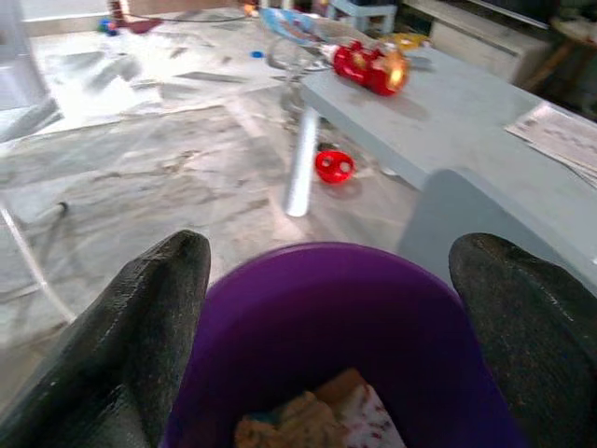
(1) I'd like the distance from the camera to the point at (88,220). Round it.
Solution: 119 cm
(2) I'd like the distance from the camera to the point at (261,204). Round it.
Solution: 129 cm
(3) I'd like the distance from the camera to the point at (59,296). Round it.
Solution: 100 cm
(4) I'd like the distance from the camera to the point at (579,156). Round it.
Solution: 79 cm
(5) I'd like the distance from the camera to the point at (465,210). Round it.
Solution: 42 cm
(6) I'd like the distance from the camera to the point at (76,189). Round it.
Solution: 128 cm
